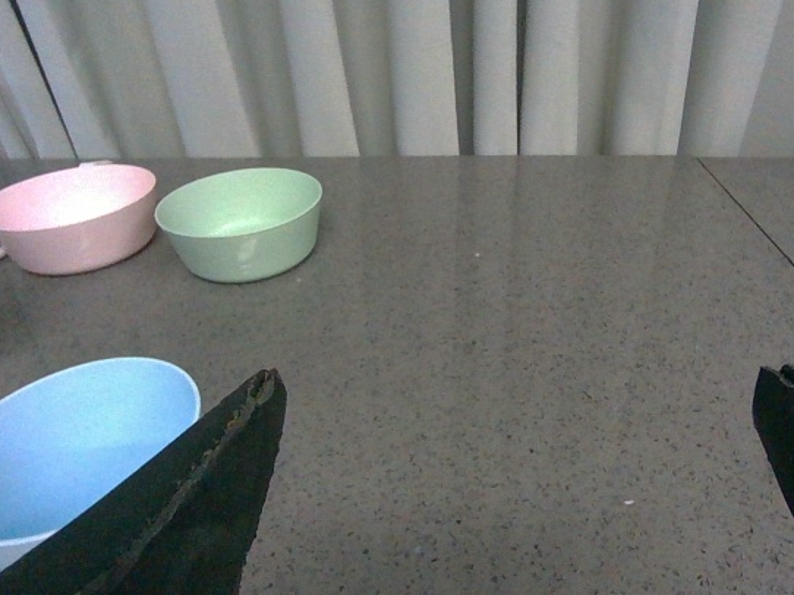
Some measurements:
TCP correction for the blue cup at pixel <69, 434> ... 15.7 cm to the left and 10.3 cm down.
